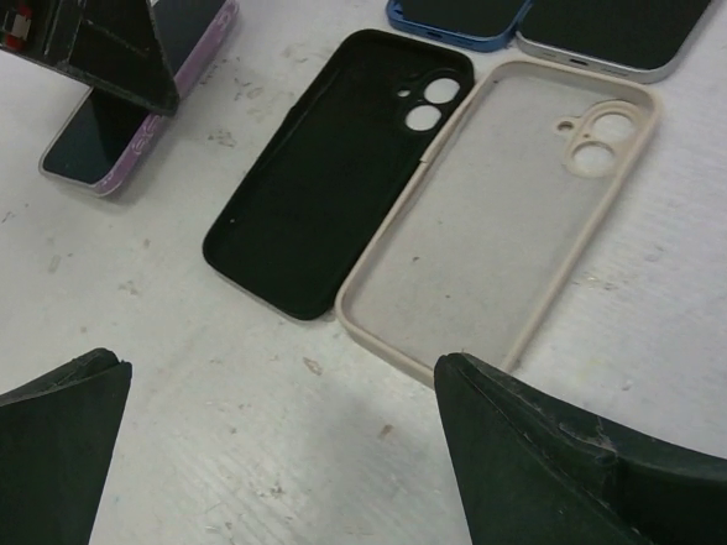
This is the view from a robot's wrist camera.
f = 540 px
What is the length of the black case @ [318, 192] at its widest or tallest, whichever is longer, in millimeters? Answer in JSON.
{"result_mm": 153}
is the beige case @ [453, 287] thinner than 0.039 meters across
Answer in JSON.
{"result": false}
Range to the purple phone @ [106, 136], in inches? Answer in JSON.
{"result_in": 12.5}
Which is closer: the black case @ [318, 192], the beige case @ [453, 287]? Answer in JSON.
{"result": "beige case"}
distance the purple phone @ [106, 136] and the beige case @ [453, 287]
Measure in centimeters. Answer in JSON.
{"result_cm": 21.8}
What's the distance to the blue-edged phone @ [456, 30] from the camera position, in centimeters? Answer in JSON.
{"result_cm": 26.8}
